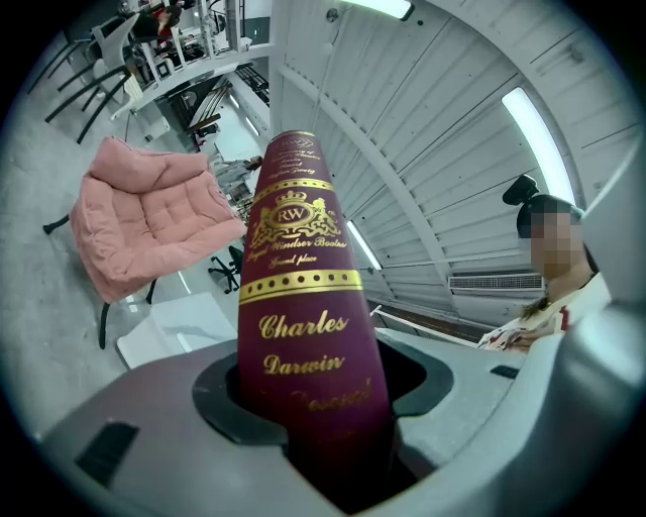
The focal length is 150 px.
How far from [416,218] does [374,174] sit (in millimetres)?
987

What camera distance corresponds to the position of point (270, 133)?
3.729 metres

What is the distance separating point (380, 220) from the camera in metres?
2.813

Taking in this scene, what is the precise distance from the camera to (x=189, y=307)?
588mm

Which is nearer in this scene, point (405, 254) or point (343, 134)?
point (343, 134)

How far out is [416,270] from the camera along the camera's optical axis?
268.0 centimetres

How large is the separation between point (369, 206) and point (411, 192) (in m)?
1.005

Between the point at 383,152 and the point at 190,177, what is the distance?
88.91 inches

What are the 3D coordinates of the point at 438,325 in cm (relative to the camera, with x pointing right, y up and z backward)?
(197.5, -117.5, -213.7)

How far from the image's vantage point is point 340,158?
2.631 meters

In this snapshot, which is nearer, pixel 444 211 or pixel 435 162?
pixel 435 162

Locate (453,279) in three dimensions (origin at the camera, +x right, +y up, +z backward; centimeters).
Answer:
(179.6, -30.1, -172.8)

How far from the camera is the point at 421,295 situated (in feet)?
9.546

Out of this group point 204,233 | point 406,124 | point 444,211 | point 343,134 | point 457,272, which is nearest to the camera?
point 204,233

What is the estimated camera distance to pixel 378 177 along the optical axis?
87.39 inches

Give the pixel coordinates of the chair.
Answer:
(141, 227)

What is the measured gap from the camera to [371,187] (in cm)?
247.4

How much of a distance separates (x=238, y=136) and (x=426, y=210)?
5908 mm

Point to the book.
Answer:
[298,294]
